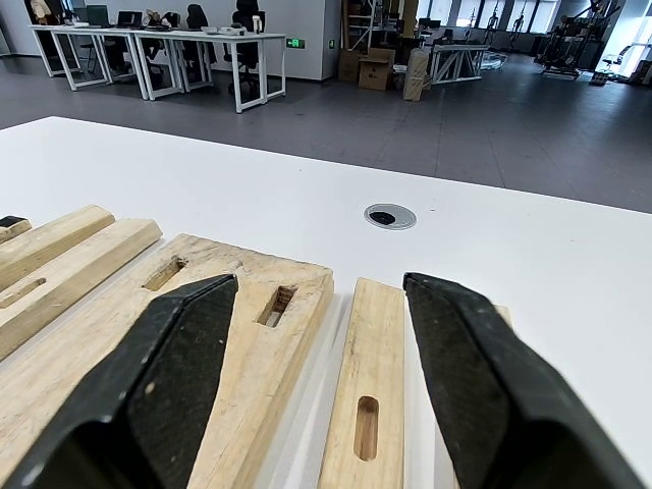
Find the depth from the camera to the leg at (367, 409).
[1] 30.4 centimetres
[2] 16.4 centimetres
[2] 16.4 centimetres

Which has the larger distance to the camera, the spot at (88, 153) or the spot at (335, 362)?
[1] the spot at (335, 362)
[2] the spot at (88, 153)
[2] the spot at (88, 153)

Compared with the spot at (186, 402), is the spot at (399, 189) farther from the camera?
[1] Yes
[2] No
[1] Yes

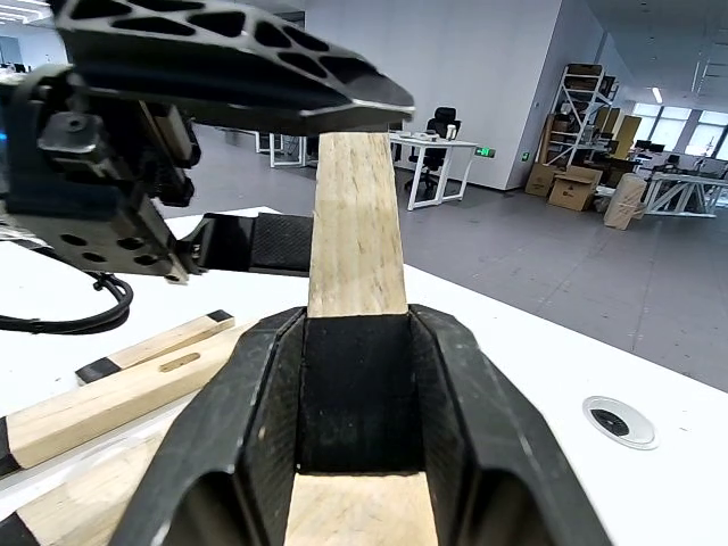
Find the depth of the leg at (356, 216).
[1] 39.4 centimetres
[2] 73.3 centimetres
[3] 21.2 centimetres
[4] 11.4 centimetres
[4] 11.4 centimetres

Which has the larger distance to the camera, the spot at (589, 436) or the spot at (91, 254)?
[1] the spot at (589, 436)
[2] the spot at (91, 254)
[1] the spot at (589, 436)

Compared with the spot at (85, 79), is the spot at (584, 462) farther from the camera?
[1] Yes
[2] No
[1] Yes

